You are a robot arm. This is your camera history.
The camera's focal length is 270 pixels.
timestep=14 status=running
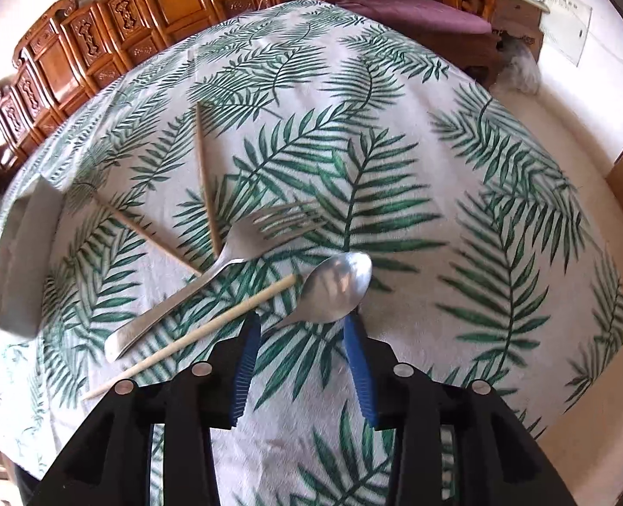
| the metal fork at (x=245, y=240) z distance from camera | 13.9 centimetres |
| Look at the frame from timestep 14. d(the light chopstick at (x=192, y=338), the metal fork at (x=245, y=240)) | 6.5 centimetres |
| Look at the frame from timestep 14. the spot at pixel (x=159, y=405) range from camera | 6.2 centimetres |
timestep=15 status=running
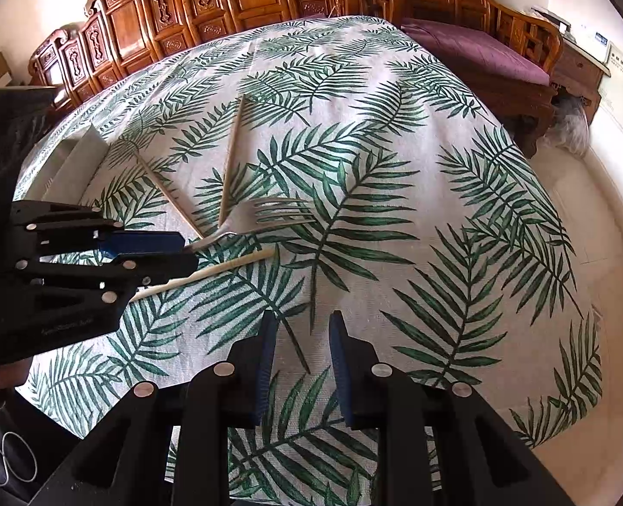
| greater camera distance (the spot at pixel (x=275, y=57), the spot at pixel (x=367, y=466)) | The spot at pixel (x=275, y=57) |
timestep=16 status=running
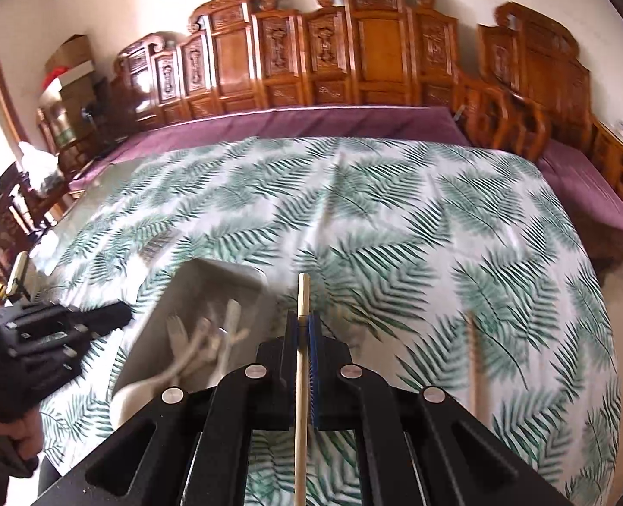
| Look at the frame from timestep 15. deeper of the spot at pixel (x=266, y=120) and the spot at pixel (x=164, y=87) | The spot at pixel (x=164, y=87) |
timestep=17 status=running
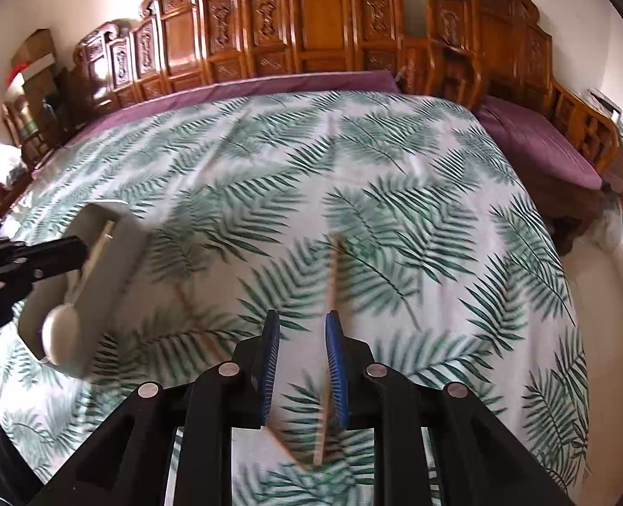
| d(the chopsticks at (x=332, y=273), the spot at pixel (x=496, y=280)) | 16.8 centimetres |
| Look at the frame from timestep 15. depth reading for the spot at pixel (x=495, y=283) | 14.2 centimetres |
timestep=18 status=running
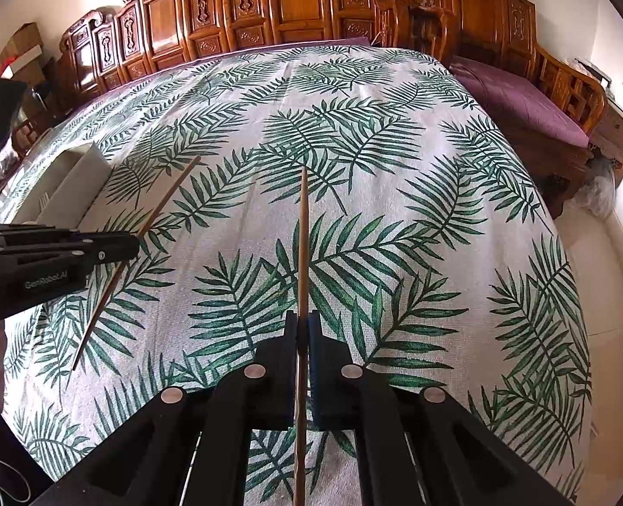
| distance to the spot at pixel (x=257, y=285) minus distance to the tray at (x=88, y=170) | -5.6 centimetres |
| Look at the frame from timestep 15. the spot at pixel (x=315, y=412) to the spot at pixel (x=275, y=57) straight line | 46.6 centimetres |
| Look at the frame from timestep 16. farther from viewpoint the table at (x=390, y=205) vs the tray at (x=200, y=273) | The table |
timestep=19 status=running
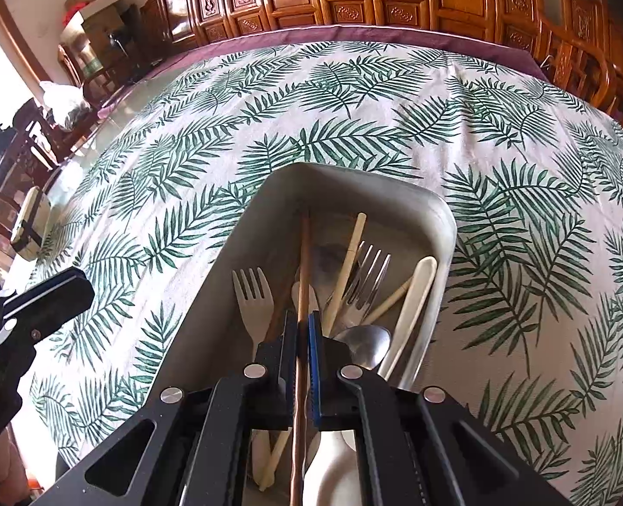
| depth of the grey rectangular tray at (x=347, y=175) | 16.2 centimetres |
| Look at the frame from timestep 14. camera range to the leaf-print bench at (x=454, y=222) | 14.2 centimetres |
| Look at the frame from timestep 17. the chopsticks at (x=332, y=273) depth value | 24.0 centimetres |
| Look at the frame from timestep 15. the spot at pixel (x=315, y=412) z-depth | 12.2 centimetres |
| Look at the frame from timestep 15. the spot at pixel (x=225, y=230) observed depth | 17.0 centimetres |
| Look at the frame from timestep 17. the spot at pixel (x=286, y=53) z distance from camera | 93.0 centimetres |
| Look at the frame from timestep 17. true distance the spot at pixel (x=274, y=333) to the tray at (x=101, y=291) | 22.6 centimetres |
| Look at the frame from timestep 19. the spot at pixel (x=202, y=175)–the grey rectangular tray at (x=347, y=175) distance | 18.3 centimetres |
